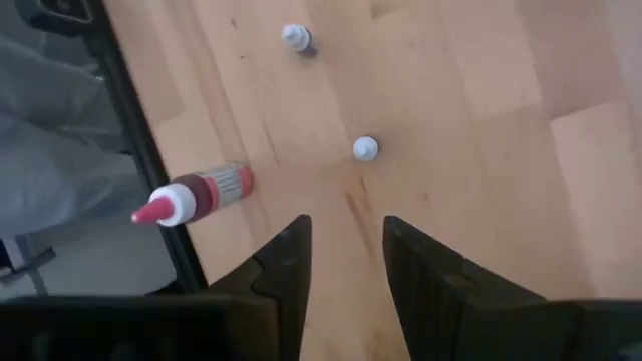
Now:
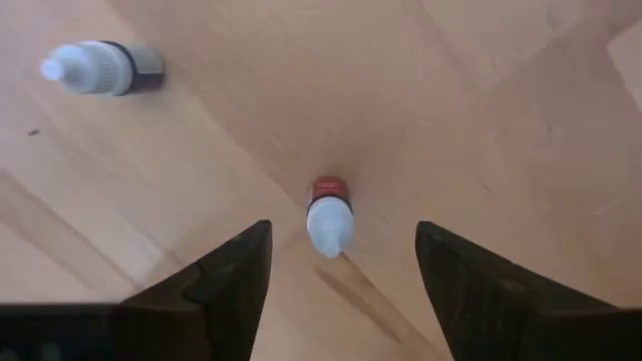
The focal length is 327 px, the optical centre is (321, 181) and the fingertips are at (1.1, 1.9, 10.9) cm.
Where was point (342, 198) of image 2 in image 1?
[376, 141]
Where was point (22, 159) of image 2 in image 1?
[229, 68]
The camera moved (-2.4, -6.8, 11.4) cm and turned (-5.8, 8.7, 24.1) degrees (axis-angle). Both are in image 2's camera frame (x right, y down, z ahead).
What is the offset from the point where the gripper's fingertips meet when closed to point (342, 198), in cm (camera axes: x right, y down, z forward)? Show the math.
In image 1: (376, 141)
Lens distortion: small
Corrected for the turn = (376, 141) rotated by (5.8, -8.7, -24.1) degrees = (300, 99)
Shift in y = 99 - 198 = -99 px
Pixels from centre = 99 - 181 = -82 px
Depth = (focal length × move down - pixels from centre × move ahead) / shift = (327 × (-6.8) - (-82) × 11.4) / (-99) = (-2223.6 - (-934.8)) / (-99) = -1288.8 / (-99) = 13.0 cm
Right of the camera = (x - centre x) × depth / focal length = (342 - 321) × 13.0 / 327 = 0.8 cm
Down from the camera = (y - centre y) × depth / focal length = (198 - 181) × 13.0 / 327 = 0.7 cm
From the fingertips = (right, down, depth) - fingertips = (0.8, 0.7, 13.0) - (1.1, 1.9, 10.9) = (-0.3, -1.2, 2.1) cm
Between the fingers? no
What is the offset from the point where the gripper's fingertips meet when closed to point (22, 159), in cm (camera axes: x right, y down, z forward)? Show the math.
In image 1: (229, 68)
Lens distortion: small
Corrected for the turn = (229, 68) rotated by (5.8, -8.7, -24.1) degrees = (119, 86)
Shift in x = 119 - 22 = 97 px
Pixels from centre = 119 - 321 = -202 px
Depth = (focal length × move right - pixels from centre × move ahead) / shift = (327 × (-2.4) - (-202) × 11.4) / 97 = (-784.8 - (-2302.8)) / 97 = 1518 / 97 = 15.6 cm
Right of the camera ≈ -14.5 cm
Down from the camera ≈ -1.0 cm
From the fingertips = (right, down, depth) - fingertips = (-14.5, -1.0, 15.6) - (1.1, 1.9, 10.9) = (-15.6, -2.9, 4.7) cm
Between the fingers? no
